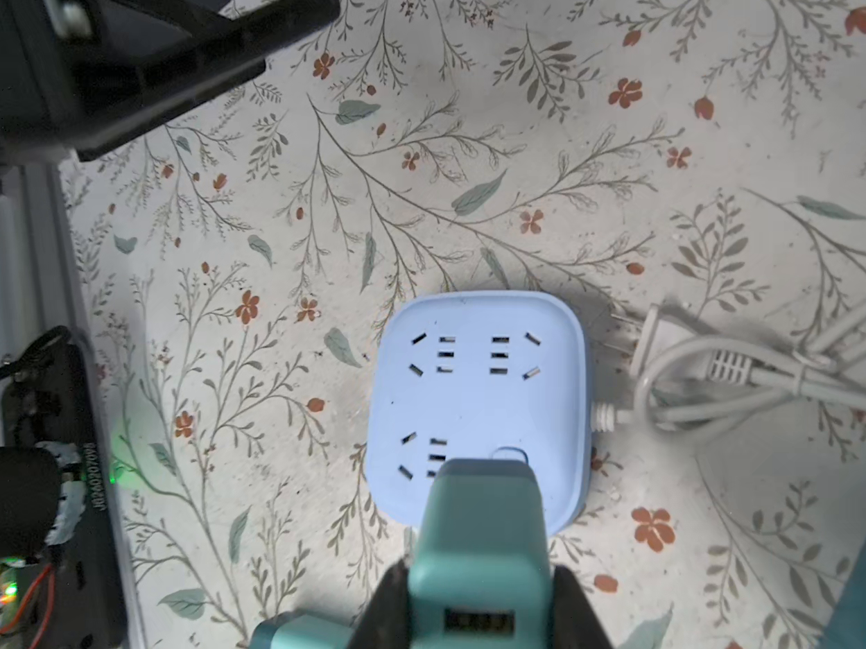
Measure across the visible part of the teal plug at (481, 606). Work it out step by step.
Physical size ≈ 2.4 cm
Edge pixels: (409, 606), (550, 606)
Size in the image = 550 - 409 = 141 px
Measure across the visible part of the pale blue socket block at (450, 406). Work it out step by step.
Physical size ≈ 10.0 cm
Edge pixels: (370, 401), (590, 417)
Size in the image = sqrt((590 - 370)^2 + (417 - 401)^2) = 221 px
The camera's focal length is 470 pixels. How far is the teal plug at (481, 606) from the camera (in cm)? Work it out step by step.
Depth = focal length * physical size / size in the image = 470 * 2.4 / 141 = 8.0 cm
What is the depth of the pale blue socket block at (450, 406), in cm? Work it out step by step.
Depth = focal length * physical size / size in the image = 470 * 10.0 / 221 = 21.3 cm
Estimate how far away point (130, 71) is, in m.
0.10
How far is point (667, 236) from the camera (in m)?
0.22
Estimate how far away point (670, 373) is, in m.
0.20
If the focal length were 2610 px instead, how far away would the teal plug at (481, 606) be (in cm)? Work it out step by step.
Depth = focal length * physical size / size in the image = 2610 * 2.4 / 141 = 44.4 cm
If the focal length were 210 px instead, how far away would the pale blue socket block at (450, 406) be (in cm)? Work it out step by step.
Depth = focal length * physical size / size in the image = 210 * 10.0 / 221 = 9.5 cm
